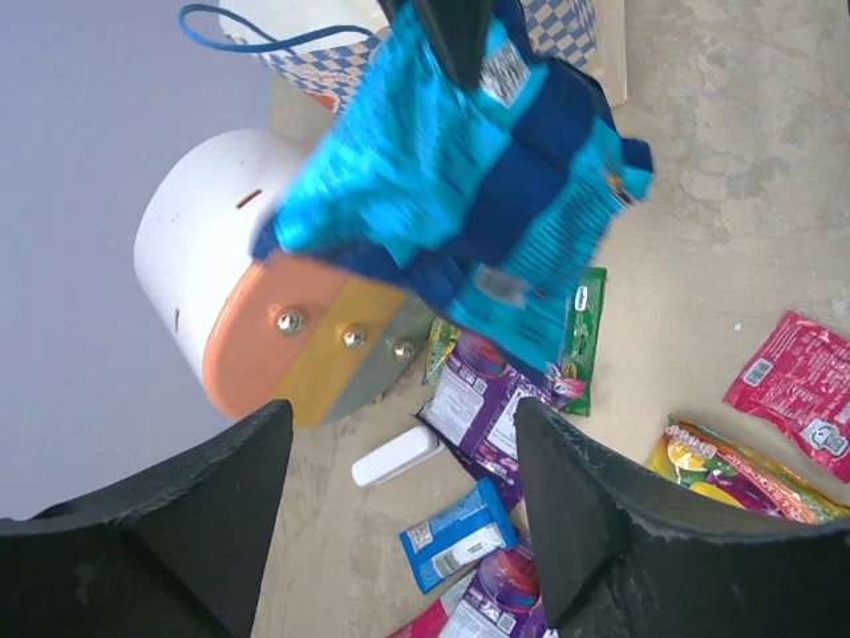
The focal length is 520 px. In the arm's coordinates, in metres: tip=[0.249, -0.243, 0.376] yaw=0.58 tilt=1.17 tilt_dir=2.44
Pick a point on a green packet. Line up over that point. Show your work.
Green packet: pixel (586, 313)
Spot straight below the gripper: (644, 440)
Offset right in the image: about -0.040 m
Offset up in the image: about 0.118 m
Image right, in the arm's axes = (cos(yaw), sin(yaw)) = (cos(0.58), sin(0.58)) = (0.836, 0.548)
Image up, in the arm's axes = (-sin(yaw), cos(yaw)) = (-0.548, 0.836)
Move = offset right * image right + offset up * image up = -0.040 * (0.836, 0.548) + 0.118 * (-0.548, 0.836) = (-0.098, 0.077) m
Target = tip + move = (0.249, -0.243) + (-0.098, 0.077) = (0.151, -0.166) m
Length of the move = sqrt((-0.098)^2 + 0.077^2) = 0.125 m
Already lined up (within 0.02 m)? 0.125 >= 0.02, so no
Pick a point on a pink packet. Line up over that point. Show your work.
Pink packet: pixel (794, 382)
Spot straight below the gripper: (644, 440)
Offset right in the image: about 0.114 m
Offset up in the image: about 0.043 m
Image right, in the arm's axes = (cos(yaw), sin(yaw)) = (cos(0.58), sin(0.58)) = (0.836, 0.548)
Image up, in the arm's axes = (-sin(yaw), cos(yaw)) = (-0.548, 0.836)
Move = offset right * image right + offset up * image up = 0.114 * (0.836, 0.548) + 0.043 * (-0.548, 0.836) = (0.072, 0.098) m
Target = tip + move = (0.249, -0.243) + (0.072, 0.098) = (0.321, -0.145) m
Length of the move = sqrt(0.072^2 + 0.098^2) = 0.122 m
Already lined up (within 0.02 m)? 0.122 >= 0.02, so no
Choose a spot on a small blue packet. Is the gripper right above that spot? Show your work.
Small blue packet: pixel (473, 528)
Spot straight below the gripper: (644, 440)
Offset right in the image: about -0.149 m
Offset up in the image: about -0.077 m
Image right, in the arm's axes = (cos(yaw), sin(yaw)) = (cos(0.58), sin(0.58)) = (0.836, 0.548)
Image up, in the arm's axes = (-sin(yaw), cos(yaw)) = (-0.548, 0.836)
Move = offset right * image right + offset up * image up = -0.149 * (0.836, 0.548) + (-0.077) * (-0.548, 0.836) = (-0.082, -0.146) m
Target = tip + move = (0.249, -0.243) + (-0.082, -0.146) = (0.167, -0.389) m
Length of the move = sqrt((-0.082)^2 + (-0.146)^2) = 0.167 m
Lined up (within 0.02 m)? 0.167 >= 0.02, so no
